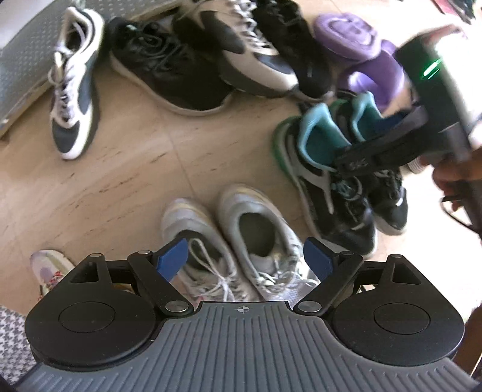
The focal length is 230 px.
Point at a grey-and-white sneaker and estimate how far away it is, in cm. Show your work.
Position in the image: (268, 249)
Endpoints: (239, 261), (289, 226)
Apparent size = √((289 − 239)² + (261 − 226)²) = 61 px
True size ≈ 7.4 cm
Depth = focal length × true size ÷ apparent size = 230 × 7.4 ÷ 61 = 27.9 cm
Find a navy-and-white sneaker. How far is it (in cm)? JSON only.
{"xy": [74, 115], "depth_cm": 25.2}
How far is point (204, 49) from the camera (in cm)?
28.8
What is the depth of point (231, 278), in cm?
25.6
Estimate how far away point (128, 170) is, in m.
0.321
